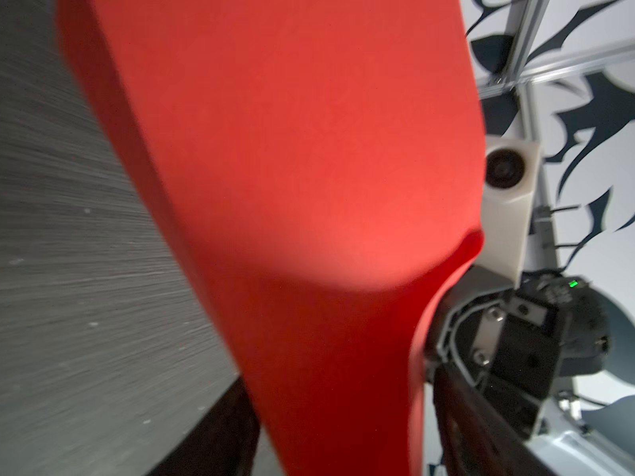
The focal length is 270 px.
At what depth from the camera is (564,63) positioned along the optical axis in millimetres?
538

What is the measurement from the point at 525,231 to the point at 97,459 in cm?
29.3

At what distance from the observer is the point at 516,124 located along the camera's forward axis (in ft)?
1.996

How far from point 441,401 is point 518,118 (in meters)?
0.773

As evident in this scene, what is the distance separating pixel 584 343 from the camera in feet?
0.546

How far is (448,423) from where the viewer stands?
8.0 cm

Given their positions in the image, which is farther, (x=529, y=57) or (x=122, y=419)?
(x=529, y=57)

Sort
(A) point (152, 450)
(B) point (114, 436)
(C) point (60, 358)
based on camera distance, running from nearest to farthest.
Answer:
1. (C) point (60, 358)
2. (B) point (114, 436)
3. (A) point (152, 450)

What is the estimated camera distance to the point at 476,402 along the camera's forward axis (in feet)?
0.230

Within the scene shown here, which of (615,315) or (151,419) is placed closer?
(151,419)

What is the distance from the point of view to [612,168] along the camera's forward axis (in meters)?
0.513

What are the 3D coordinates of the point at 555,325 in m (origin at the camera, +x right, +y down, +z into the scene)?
(0.119, 0.041, 0.122)

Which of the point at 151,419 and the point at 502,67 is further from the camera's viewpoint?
the point at 502,67

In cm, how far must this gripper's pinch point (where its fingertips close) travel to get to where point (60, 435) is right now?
19.0

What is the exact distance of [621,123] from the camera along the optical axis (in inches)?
19.89

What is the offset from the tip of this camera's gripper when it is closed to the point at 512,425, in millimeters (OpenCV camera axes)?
(82, 35, 23)

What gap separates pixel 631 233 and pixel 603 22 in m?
0.414

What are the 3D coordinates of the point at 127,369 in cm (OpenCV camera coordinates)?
(-13.5, 8.9, 21.1)

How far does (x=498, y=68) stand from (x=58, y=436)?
883mm

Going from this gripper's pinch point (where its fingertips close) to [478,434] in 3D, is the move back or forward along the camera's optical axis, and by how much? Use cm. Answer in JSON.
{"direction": "back", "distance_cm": 3.3}

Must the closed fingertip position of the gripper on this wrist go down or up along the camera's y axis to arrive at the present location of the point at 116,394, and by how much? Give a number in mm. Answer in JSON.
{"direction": "down", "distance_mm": 54}

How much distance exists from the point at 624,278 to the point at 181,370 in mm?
814

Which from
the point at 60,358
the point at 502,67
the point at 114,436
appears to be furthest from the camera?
the point at 502,67

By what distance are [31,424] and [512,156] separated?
294 millimetres

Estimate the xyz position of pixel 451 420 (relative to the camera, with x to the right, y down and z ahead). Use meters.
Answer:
(0.041, 0.052, 0.079)

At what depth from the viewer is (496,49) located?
560 mm

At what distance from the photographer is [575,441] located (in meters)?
0.215
